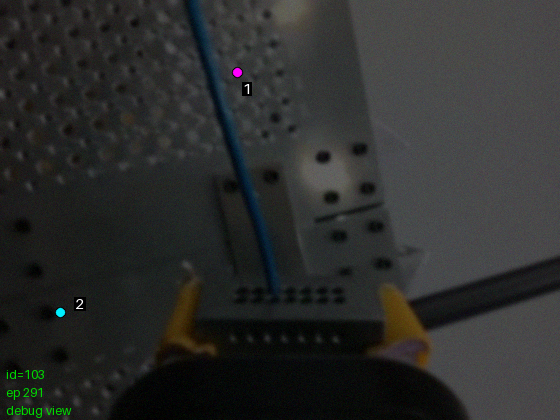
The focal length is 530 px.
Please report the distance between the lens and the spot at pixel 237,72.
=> 37.4 centimetres.
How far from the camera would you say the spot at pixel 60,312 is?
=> 35.8 centimetres.
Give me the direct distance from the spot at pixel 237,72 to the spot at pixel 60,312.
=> 20.5 centimetres.
